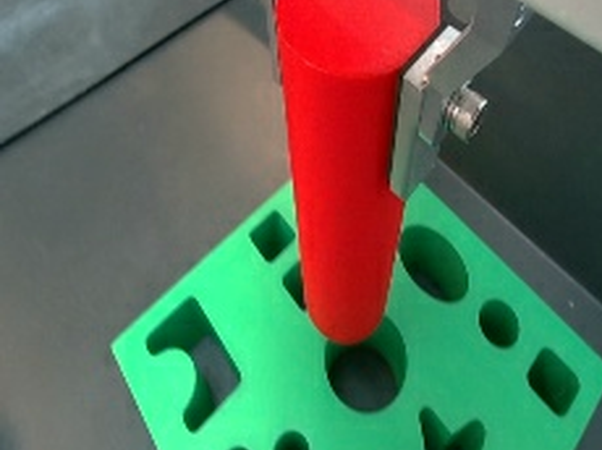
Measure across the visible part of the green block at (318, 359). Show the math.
Physical size ≈ 30.7 cm
Endpoints: (119, 359), (600, 359)
Apparent size = 600 − 119 = 481 px
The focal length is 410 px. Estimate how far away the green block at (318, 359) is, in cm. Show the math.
Distance from the camera = focal length × physical size ÷ apparent size = 410 × 30.7 ÷ 481 = 26.2 cm
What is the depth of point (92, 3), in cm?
45.0
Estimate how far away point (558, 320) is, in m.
0.27
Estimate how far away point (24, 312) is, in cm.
33.0
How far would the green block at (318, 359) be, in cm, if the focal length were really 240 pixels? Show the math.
Distance from the camera = focal length × physical size ÷ apparent size = 240 × 30.7 ÷ 481 = 15.3 cm
